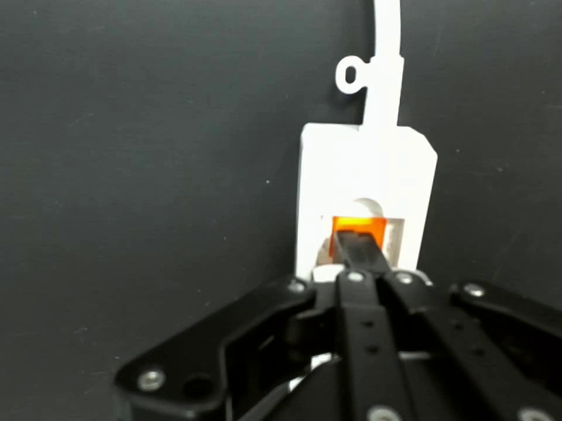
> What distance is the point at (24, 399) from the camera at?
about 276 mm
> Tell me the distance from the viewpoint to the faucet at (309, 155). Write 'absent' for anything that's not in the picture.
absent
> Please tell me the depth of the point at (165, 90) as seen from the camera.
about 192 mm
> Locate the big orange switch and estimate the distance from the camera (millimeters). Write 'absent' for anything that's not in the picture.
(360, 223), 169 mm
